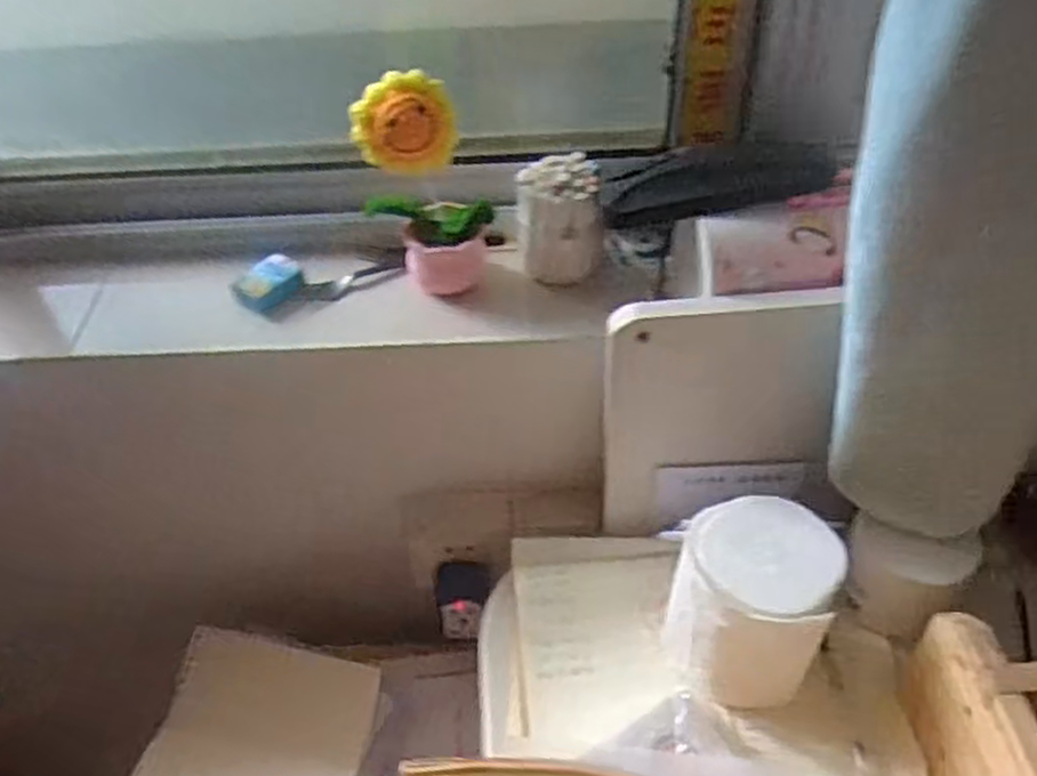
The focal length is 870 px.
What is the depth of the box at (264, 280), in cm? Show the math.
Opposite edges: (240, 303), (298, 264)
Real span ≈ 5.1 cm
Span in the image = √((298 − 240)² + (303 − 264)²) = 70 px
Depth = focal length × real span ÷ span in the image = 870 × 5.1 ÷ 70 = 63.4 cm
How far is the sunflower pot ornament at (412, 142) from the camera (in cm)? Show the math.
Opposite edges: (379, 77), (463, 293)
Real span ≈ 15.9 cm
Span in the image = √((463 − 379)² + (293 − 77)²) = 232 px
Depth = focal length × real span ÷ span in the image = 870 × 15.9 ÷ 232 = 59.6 cm
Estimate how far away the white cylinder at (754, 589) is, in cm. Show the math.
Opposite edges: (754, 495), (754, 710)
Real span ≈ 13.6 cm
Span in the image = 710 − 495 = 215 px
Depth = focal length × real span ÷ span in the image = 870 × 13.6 ÷ 215 = 55.0 cm
